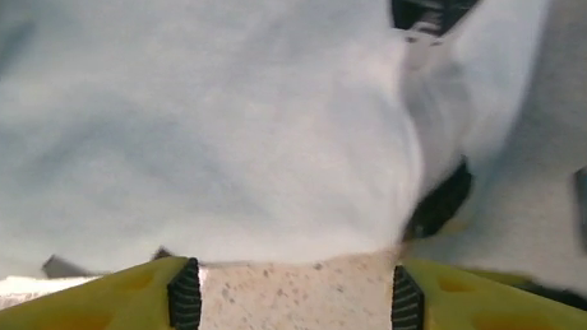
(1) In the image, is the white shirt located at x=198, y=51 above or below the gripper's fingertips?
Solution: above
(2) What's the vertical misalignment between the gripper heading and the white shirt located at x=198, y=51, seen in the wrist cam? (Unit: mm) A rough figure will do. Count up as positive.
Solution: 8
